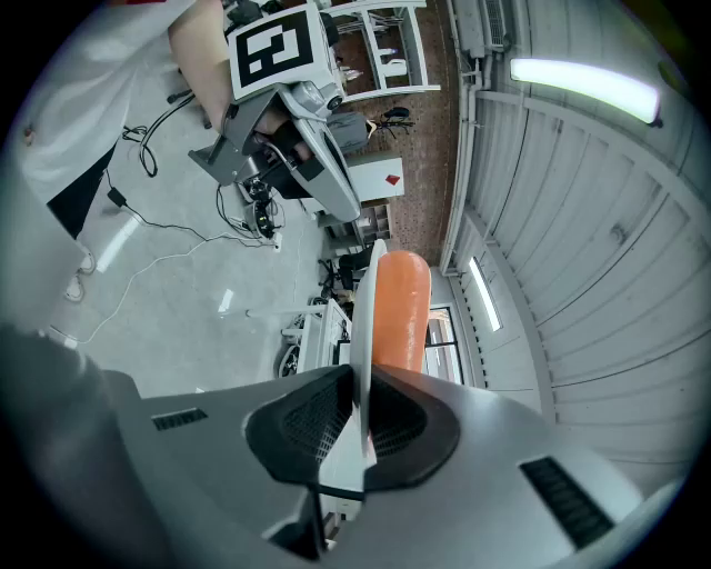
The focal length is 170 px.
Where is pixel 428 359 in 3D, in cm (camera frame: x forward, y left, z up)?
(344.1, -160.6, -172.1)

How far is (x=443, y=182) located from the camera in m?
2.474

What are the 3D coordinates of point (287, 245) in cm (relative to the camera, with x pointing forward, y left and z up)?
(193.1, 85.5, 47.0)

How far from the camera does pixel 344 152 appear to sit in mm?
1846

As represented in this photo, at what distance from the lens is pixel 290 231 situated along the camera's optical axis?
2032mm

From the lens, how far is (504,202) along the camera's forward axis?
5.591ft

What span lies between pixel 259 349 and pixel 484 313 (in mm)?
3539

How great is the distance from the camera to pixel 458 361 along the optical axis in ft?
10.523

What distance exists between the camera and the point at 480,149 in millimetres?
1839

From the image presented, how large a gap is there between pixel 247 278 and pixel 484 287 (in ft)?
9.306

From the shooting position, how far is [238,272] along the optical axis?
1198 mm

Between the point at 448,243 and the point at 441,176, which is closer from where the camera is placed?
the point at 441,176

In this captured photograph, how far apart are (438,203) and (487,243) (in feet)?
4.013

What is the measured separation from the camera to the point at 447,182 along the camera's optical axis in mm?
2466

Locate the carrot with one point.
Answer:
(399, 311)

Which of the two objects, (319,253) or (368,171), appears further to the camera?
(319,253)

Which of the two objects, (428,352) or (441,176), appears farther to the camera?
(428,352)

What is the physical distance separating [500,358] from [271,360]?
3295mm
